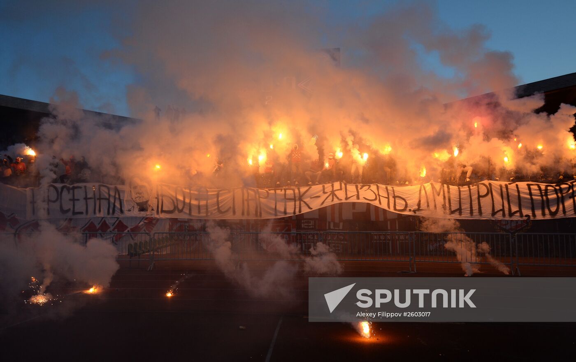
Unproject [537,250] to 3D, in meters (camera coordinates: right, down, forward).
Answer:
(6.02, 1.67, 9.34)

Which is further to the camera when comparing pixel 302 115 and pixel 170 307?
pixel 302 115

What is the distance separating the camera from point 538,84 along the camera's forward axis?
508 inches

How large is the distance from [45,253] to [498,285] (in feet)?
33.3

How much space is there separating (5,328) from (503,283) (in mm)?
9181

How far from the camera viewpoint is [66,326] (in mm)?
6344

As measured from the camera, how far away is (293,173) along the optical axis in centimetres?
1171

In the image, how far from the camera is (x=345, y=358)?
4973 millimetres

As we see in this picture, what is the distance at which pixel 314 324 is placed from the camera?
6.52m

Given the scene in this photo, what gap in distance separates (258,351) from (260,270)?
4405mm

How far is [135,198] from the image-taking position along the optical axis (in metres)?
10.2

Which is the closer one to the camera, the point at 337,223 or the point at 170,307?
the point at 170,307

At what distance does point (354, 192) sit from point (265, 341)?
16.9 ft

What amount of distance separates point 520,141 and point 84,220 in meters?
13.3

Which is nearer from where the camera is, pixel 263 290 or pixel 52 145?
pixel 263 290

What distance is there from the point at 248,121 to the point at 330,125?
2.47 metres

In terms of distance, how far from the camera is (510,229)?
1089cm

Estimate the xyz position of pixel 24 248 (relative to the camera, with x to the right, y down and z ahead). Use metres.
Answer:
(-6.34, 1.62, 9.30)

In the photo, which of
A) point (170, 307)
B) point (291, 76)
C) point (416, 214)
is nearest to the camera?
point (170, 307)

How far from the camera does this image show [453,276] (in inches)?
347

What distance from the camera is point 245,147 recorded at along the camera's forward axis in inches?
457

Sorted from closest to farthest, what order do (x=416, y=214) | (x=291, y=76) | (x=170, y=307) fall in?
(x=170, y=307) → (x=416, y=214) → (x=291, y=76)

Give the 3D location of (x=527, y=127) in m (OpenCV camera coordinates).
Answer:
(6.94, -1.55, 11.23)
